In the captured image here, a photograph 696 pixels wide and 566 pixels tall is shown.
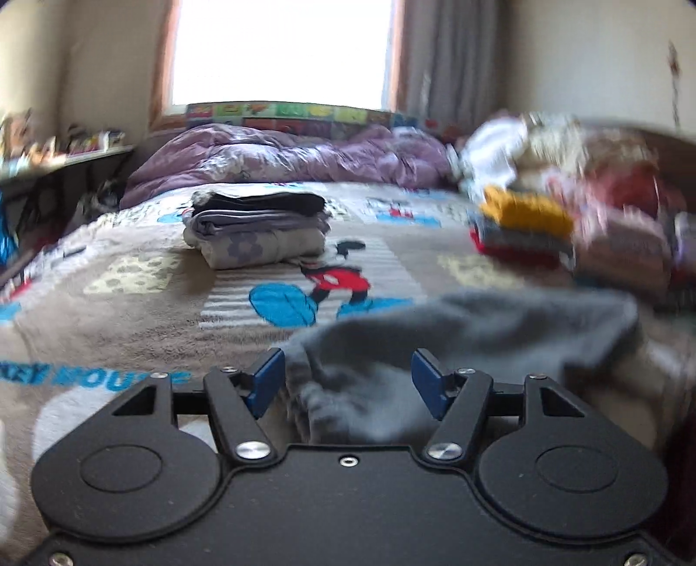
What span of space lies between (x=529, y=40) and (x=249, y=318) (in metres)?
2.29

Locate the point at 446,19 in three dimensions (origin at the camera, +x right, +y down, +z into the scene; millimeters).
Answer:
(608, -1634, 1464)

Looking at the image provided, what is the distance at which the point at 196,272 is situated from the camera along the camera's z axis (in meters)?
0.46

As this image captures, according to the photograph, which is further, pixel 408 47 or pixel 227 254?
pixel 408 47

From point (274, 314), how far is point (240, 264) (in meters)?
0.15

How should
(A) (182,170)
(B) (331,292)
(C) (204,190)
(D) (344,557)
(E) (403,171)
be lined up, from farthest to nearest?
(E) (403,171) → (A) (182,170) → (C) (204,190) → (B) (331,292) → (D) (344,557)

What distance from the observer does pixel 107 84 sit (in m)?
1.25

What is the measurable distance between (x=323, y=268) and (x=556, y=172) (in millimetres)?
898

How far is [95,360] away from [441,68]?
6.960 ft

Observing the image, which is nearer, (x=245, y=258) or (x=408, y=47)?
(x=245, y=258)

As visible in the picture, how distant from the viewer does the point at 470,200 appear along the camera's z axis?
133.9 cm

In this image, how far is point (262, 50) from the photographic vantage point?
150.4cm

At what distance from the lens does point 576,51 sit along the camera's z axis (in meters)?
1.11

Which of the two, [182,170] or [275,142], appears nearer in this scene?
[182,170]

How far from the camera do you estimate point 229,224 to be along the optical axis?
46.6 centimetres

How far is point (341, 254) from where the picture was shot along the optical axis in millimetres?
573

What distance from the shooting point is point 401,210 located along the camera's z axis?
3.195ft

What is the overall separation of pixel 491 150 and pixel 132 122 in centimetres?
190.8

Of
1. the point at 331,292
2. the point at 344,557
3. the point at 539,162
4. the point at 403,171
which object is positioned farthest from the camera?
the point at 403,171

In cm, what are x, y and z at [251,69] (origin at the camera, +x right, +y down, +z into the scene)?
(-56.8, -123.4, 153.3)

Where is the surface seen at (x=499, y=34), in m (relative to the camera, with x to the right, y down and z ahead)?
(1.021, -1.677, 1.549)

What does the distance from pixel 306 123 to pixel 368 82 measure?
1.657 ft

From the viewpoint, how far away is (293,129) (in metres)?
1.67
